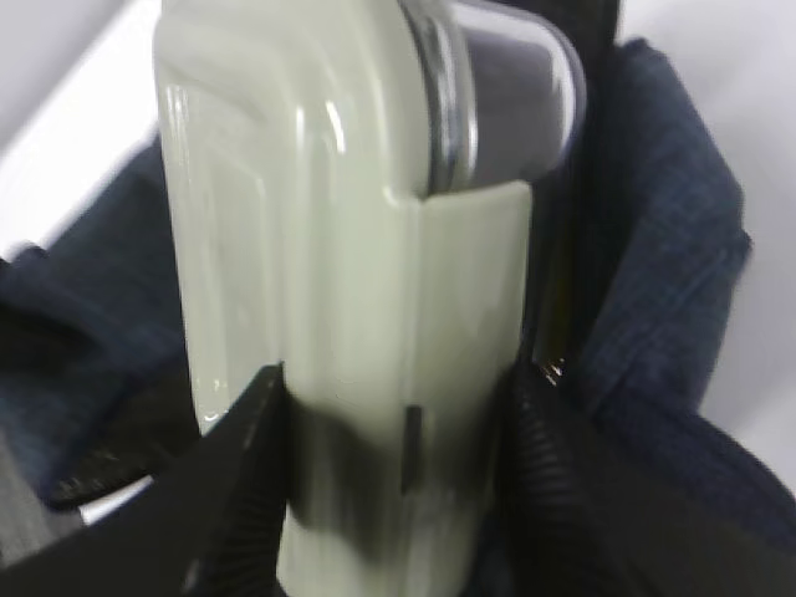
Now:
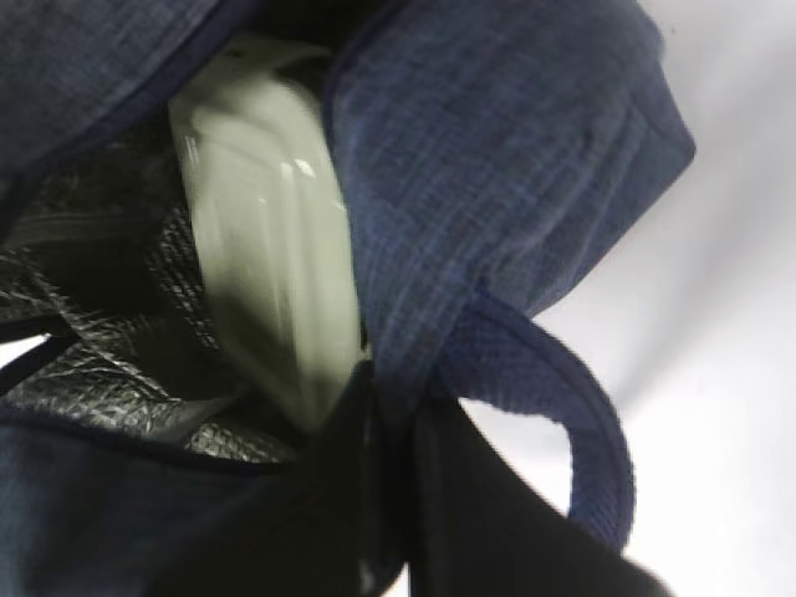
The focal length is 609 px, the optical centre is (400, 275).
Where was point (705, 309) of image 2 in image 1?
out of view
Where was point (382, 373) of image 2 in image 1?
on the gripper
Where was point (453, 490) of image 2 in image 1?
on the gripper
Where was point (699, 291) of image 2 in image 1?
out of view
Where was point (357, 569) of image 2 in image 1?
on the gripper
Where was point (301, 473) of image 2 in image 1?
on the gripper
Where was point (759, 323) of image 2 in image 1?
out of view
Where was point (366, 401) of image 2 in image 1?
on the gripper
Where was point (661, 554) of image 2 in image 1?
out of view
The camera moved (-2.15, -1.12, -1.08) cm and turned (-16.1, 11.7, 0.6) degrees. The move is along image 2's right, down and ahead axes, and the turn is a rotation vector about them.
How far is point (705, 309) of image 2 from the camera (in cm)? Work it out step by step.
In image 1: out of view, so can't triangulate
Estimated depth ≈ 25.8 cm
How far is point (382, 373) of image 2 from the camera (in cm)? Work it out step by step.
In image 1: it moves with the camera, so can't triangulate
Estimated depth ≈ 10.7 cm
